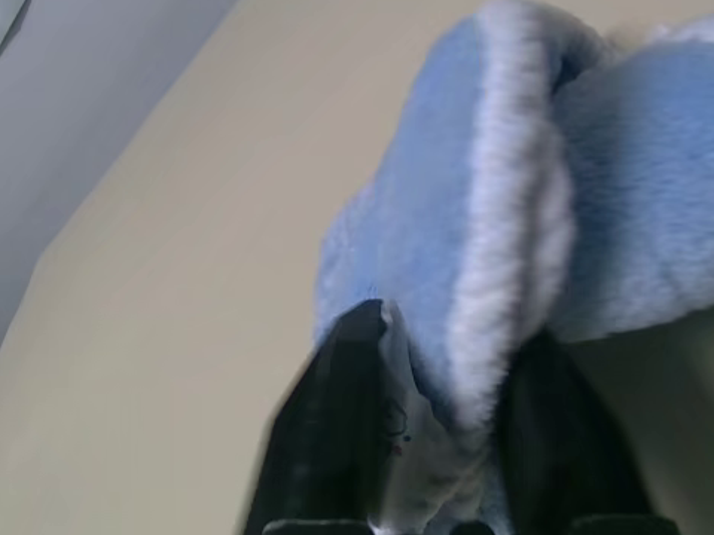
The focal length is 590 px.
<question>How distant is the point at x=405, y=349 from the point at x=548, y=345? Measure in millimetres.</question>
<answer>26</answer>
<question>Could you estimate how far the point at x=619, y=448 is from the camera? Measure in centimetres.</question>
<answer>8.4</answer>
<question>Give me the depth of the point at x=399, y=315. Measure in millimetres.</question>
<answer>116</answer>
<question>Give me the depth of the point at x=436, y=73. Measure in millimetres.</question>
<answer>129</answer>
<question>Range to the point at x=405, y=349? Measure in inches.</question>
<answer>4.4</answer>
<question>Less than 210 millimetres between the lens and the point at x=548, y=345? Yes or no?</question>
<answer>yes</answer>
